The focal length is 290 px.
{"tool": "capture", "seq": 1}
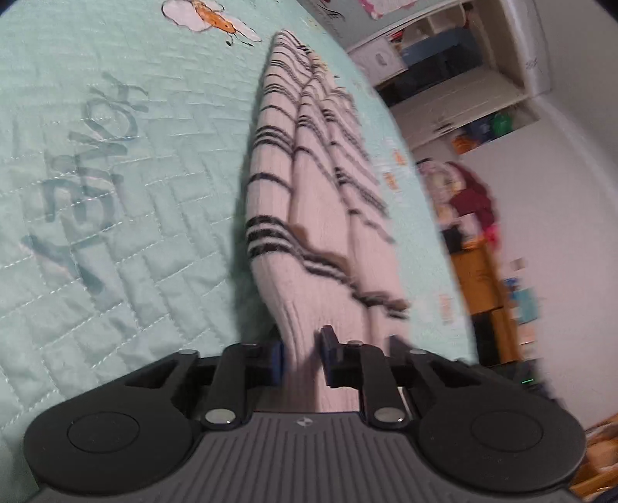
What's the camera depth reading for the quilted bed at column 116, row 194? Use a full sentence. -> The z-distance from the camera to the quilted bed at column 116, row 194 is 10.5 centimeters.
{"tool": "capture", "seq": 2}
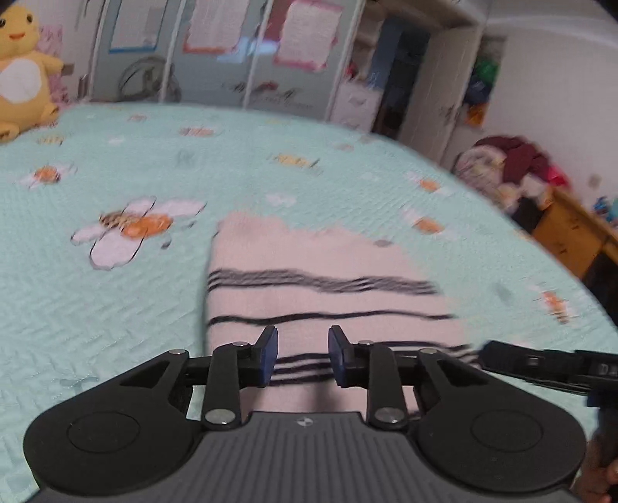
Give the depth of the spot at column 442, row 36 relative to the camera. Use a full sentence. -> Seen from the camera, the spot at column 442, row 36 lies at a depth of 213.1 centimeters.
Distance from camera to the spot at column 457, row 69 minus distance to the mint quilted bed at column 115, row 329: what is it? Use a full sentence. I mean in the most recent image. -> The depth of the spot at column 457, row 69 minus the depth of the mint quilted bed at column 115, row 329 comes out to 181.4 centimeters.
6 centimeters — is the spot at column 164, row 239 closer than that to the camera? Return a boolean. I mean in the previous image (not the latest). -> false
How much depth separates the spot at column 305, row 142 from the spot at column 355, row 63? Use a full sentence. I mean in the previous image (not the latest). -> Seen from the camera, the spot at column 355, row 63 lies further off than the spot at column 305, row 142 by about 174.3 centimeters.
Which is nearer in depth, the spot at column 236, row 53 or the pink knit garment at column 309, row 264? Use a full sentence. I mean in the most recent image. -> In the depth comparison of the spot at column 236, row 53 and the pink knit garment at column 309, row 264, the closer one is the pink knit garment at column 309, row 264.
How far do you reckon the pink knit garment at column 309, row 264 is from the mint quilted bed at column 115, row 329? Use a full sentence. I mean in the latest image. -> Taking depth into account, the pink knit garment at column 309, row 264 and the mint quilted bed at column 115, row 329 are 17.9 centimeters apart.
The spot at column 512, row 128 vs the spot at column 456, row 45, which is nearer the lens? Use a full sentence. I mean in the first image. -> Looking at the spot at column 512, row 128 and the spot at column 456, row 45, what sits nearer the lens is the spot at column 512, row 128.
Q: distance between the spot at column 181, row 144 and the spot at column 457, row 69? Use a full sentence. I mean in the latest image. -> The distance of the spot at column 181, row 144 from the spot at column 457, row 69 is about 273.8 centimeters.
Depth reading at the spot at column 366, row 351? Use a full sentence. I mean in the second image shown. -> The distance between the camera and the spot at column 366, row 351 comes out to 10.0 centimeters.
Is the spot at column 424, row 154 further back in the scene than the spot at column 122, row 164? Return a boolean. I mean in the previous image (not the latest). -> true
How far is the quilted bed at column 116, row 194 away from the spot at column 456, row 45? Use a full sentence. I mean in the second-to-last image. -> The estimated distance from the spot at column 456, row 45 to the quilted bed at column 116, row 194 is 498.8 centimeters.
